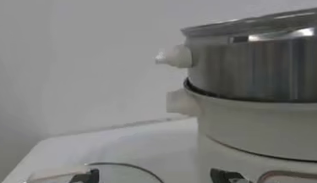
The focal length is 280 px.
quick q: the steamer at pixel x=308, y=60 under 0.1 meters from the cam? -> Nope.
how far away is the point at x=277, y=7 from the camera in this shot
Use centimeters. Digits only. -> 66.3
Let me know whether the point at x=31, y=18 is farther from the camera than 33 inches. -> Nope.
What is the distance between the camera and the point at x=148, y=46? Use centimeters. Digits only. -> 68.2
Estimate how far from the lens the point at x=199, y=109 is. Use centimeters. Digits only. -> 33.5
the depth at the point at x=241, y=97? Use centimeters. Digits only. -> 27.4
